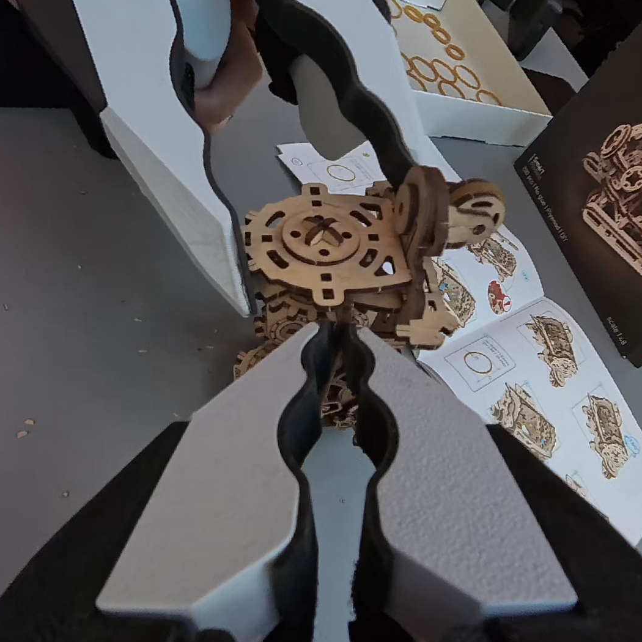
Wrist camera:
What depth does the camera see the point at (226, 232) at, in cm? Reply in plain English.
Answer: The depth is 14.0 centimetres.
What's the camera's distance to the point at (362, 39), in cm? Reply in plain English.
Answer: Around 16.4 centimetres.
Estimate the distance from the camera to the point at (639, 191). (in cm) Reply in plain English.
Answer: 33.8 centimetres from the camera.
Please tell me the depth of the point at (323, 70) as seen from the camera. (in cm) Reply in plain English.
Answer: Roughly 17.5 centimetres.
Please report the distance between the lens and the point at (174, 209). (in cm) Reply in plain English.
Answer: Around 14.2 centimetres.
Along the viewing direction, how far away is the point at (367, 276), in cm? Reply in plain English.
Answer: Roughly 14.7 centimetres.
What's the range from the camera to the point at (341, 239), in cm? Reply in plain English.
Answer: Somewhere near 15.4 centimetres.
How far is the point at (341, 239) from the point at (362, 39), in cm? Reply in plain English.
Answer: 6.4 centimetres
